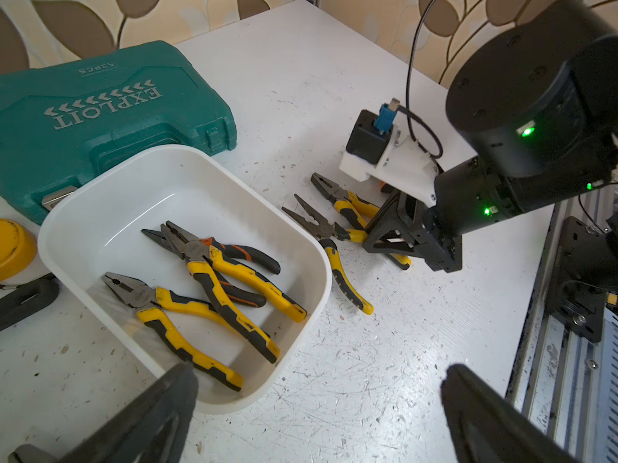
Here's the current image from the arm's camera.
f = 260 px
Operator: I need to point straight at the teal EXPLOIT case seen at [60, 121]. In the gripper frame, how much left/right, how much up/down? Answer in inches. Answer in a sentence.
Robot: The sideways and vertical offset from the gripper's axis to the teal EXPLOIT case seen at [60, 121] is 11.4 in to the left and 2.3 in up.
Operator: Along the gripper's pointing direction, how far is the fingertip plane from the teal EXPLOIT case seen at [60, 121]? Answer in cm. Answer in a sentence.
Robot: Along the tool axis, the teal EXPLOIT case seen at [60, 121] sits beyond the tool tip by 24.5 cm.
